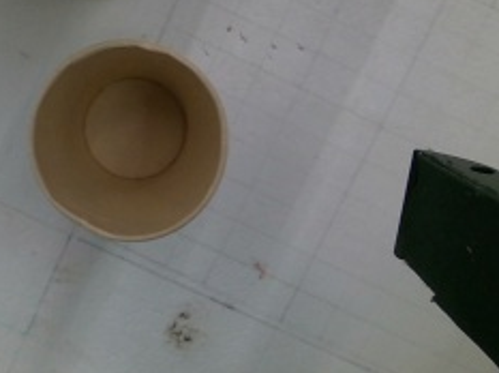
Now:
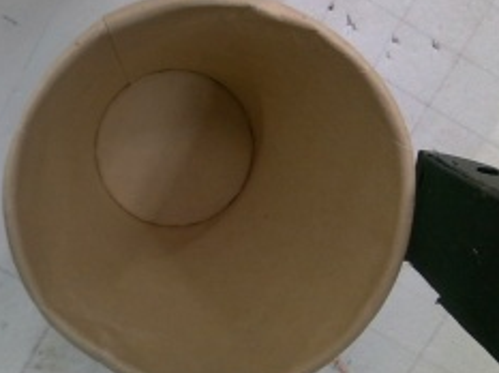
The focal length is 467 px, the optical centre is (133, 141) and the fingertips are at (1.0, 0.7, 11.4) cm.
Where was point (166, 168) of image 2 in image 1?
[131, 142]
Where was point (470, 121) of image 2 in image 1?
[328, 95]
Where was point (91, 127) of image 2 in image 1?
[79, 119]
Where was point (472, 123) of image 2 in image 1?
[330, 97]
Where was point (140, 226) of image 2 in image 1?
[117, 179]
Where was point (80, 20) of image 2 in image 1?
[67, 52]
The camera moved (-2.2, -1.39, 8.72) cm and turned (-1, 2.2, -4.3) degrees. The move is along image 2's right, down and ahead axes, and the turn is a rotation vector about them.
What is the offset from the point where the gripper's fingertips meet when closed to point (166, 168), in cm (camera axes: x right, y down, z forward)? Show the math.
Match in image 1: (131, 142)
Lens distortion: small
With the camera's turn undone = (131, 142) rotated by (1, -2.2, 4.3) degrees = (113, 133)
Shift in x = 113 - 166 = -53 px
Pixels from centre = 113 - 133 = -20 px
Depth = (focal length * move right - pixels from centre * move ahead) / shift = (467 * (-2.2) - (-20) * 8.72) / (-53) = (-1027.4 - (-174.4)) / (-53) = -853 / (-53) = 16.1 cm
Right of the camera = (x - centre x) * depth / focal length = (166 - 133) * 16.1 / 467 = 1.1 cm
Down from the camera = (y - centre y) * depth / focal length = (168 - 141) * 16.1 / 467 = 0.9 cm
From the fingertips = (right, down, depth) - fingertips = (1.1, 0.9, 16.1) - (1.0, 0.7, 11.4) = (0.1, 0.2, 4.7) cm
Would the fingertips close on that exact spot? no
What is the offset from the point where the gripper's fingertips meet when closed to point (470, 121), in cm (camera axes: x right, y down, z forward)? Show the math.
Match in image 1: (328, 95)
Lens distortion: small
With the camera's turn undone = (328, 95) rotated by (1, -2.2, 4.3) degrees = (311, 101)
Shift in x = 311 - 470 = -159 px
Pixels from centre = 311 - 133 = 178 px
Depth = (focal length * move right - pixels from centre * move ahead) / shift = (467 * (-2.2) - 178 * 8.72) / (-159) = (-1027.4 - 1552.16) / (-159) = -2579.56 / (-159) = 16.2 cm
Right of the camera = (x - centre x) * depth / focal length = (470 - 133) * 16.2 / 467 = 11.7 cm
Down from the camera = (y - centre y) * depth / focal length = (121 - 141) * 16.2 / 467 = -0.7 cm
From the fingertips = (right, down, depth) - fingertips = (11.7, -0.7, 16.2) - (1.0, 0.7, 11.4) = (10.7, -1.4, 4.8) cm
Would the fingertips close on that exact spot? no
